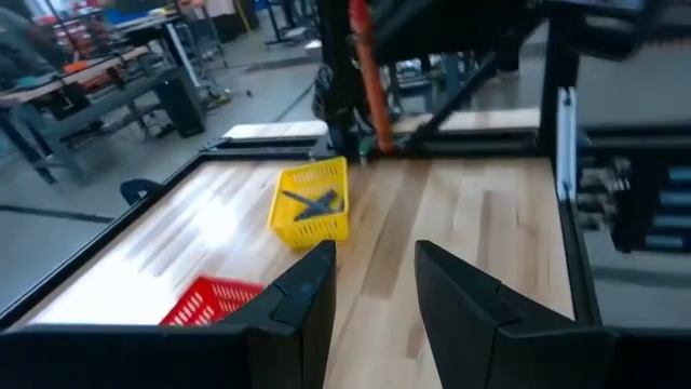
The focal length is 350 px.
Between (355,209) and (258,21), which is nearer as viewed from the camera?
(355,209)

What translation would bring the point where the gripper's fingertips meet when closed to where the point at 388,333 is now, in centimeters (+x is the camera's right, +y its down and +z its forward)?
(3.3, 12.5, 26.0)

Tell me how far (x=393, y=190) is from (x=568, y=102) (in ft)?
0.908

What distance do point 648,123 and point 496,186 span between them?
0.842 feet

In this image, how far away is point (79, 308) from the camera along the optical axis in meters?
0.511

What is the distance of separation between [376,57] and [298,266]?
0.116 metres

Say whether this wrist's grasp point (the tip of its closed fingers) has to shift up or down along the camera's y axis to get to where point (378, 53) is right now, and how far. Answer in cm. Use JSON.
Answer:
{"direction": "up", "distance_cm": 8.6}

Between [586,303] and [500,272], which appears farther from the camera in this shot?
[500,272]

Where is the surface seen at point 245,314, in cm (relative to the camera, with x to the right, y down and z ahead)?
(-1.8, 2.1, 6.1)

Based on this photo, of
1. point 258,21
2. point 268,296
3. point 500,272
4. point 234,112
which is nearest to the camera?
point 268,296

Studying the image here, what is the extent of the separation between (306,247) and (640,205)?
519mm

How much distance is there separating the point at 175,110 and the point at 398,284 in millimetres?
3779

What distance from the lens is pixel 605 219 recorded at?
583 millimetres

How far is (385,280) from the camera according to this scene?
42.9 cm

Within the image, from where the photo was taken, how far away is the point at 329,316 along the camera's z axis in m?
0.088

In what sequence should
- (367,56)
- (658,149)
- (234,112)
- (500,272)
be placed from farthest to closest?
(234,112) → (658,149) → (500,272) → (367,56)

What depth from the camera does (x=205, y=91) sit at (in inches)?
172.06

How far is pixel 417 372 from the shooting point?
33.0 cm

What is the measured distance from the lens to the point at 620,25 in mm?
159

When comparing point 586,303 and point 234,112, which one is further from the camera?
point 234,112

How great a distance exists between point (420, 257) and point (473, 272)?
0.062 ft

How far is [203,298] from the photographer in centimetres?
42.4

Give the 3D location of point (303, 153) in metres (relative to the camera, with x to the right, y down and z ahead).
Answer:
(-0.091, -0.090, 0.726)

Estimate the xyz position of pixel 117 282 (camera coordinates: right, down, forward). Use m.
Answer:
(-0.360, 0.133, 0.541)

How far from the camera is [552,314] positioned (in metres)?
0.062

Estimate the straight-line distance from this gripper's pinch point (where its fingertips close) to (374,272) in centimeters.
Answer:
34.3

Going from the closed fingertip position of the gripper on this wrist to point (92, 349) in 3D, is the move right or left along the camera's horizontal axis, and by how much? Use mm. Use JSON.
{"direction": "left", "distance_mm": 35}
